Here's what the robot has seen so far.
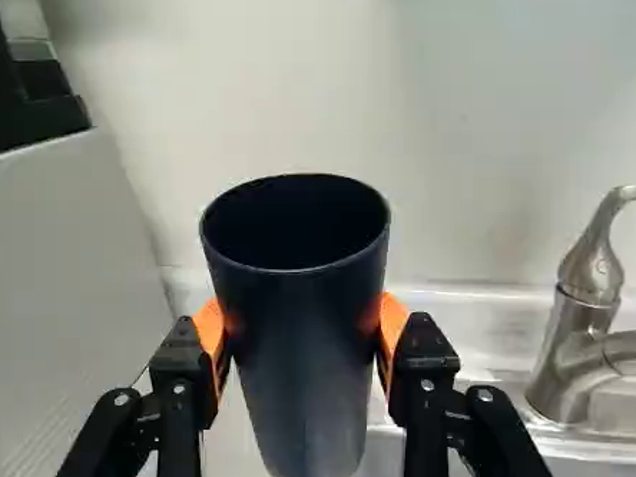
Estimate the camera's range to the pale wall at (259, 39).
Roughly 36.8 centimeters.

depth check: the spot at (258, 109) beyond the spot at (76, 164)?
Yes.

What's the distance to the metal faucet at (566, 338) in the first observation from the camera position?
Roughly 32.7 centimeters.

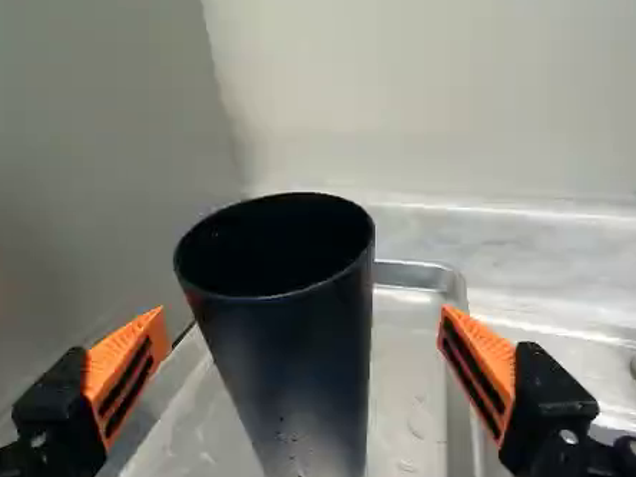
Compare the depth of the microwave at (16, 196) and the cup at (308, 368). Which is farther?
The microwave.

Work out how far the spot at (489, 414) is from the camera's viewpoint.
Roughly 13.4 centimeters.

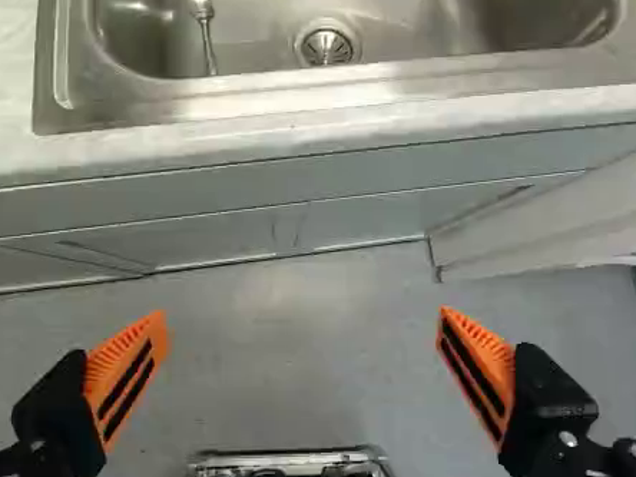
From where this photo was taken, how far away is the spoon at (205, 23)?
Roughly 55.4 centimeters.

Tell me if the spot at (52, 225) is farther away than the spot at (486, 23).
No.

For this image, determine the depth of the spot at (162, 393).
Roughly 104.2 centimeters.

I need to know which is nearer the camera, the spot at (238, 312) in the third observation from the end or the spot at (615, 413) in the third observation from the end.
The spot at (238, 312) in the third observation from the end.

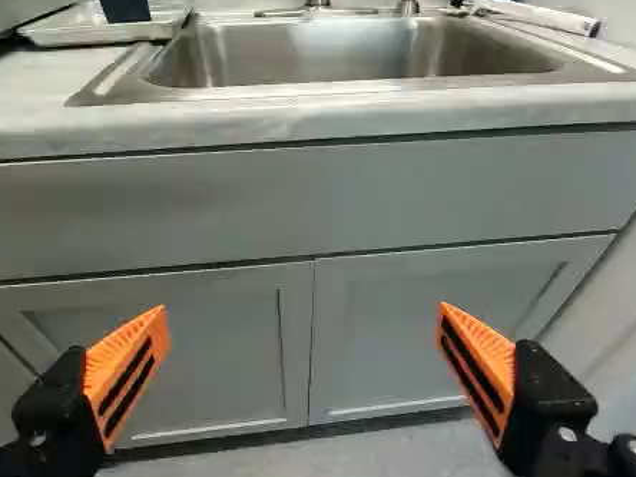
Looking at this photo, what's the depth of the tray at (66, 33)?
Roughly 48.8 centimeters.

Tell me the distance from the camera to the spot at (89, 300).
Roughly 45.5 centimeters.

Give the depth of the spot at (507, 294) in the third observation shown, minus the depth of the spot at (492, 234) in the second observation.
89.9 centimeters.

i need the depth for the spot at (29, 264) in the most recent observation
Roughly 39.8 centimeters.

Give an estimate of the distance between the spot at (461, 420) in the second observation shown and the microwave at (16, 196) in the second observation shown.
Roughly 29.0 centimeters.

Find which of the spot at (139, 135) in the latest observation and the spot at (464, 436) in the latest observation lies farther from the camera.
The spot at (464, 436) in the latest observation.

